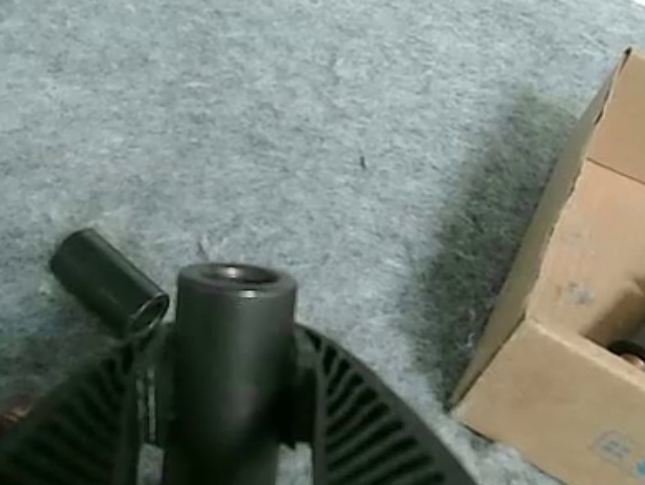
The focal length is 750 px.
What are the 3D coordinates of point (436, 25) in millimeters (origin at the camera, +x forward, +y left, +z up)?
(354, -54, 102)

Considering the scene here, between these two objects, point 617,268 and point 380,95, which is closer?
point 617,268

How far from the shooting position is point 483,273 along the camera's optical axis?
0.853ft

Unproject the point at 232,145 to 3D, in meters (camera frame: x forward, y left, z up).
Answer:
(0.271, 0.033, 0.036)

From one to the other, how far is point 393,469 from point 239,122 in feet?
0.66

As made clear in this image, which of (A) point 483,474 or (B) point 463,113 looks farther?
(B) point 463,113

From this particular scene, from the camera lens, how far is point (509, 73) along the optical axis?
1.121 ft

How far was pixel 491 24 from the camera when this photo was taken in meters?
0.36

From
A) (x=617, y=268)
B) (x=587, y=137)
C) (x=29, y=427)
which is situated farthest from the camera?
(x=617, y=268)

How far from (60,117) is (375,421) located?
198mm

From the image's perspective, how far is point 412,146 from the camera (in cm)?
29.3

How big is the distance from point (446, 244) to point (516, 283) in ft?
0.13

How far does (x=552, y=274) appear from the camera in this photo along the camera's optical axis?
0.866 feet

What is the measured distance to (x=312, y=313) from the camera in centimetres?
23.2

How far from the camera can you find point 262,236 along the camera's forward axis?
0.25 meters

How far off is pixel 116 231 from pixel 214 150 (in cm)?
5.2

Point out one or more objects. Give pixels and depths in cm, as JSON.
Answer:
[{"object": "upright black sleeve", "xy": [229, 377], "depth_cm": 11.9}]

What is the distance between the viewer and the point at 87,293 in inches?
8.26
